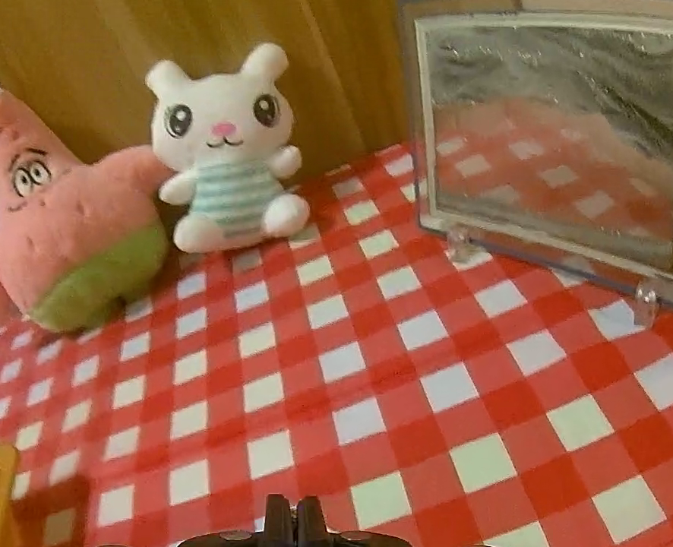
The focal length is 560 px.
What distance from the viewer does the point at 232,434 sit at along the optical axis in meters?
0.342

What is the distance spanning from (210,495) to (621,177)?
0.299 m

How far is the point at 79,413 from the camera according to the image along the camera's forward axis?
41.7 cm

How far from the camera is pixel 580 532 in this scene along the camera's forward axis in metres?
0.218

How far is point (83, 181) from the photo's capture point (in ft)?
1.547

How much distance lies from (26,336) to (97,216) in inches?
7.91

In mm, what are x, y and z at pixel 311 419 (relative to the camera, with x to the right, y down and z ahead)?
(-14, 86, 330)

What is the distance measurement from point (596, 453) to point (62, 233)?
1.408ft

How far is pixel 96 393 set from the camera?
43.0cm

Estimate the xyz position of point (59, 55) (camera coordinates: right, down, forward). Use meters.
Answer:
(-0.258, -0.222, 0.476)

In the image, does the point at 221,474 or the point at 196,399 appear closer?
the point at 221,474

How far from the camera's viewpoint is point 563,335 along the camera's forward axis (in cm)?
31.3

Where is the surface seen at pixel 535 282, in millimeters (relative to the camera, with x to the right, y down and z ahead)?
(130, 3, 357)

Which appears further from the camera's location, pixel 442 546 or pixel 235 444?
pixel 235 444

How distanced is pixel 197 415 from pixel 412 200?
254mm

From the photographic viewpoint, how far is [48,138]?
48.5 cm

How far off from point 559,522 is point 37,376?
18.43 inches

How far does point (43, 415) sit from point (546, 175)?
0.434m

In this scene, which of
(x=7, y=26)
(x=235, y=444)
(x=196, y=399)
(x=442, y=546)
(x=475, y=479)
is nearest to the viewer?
(x=442, y=546)

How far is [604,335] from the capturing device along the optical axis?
0.303m

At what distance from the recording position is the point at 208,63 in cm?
51.1

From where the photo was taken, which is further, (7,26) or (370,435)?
(7,26)

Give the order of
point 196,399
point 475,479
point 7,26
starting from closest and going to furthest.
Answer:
1. point 475,479
2. point 196,399
3. point 7,26
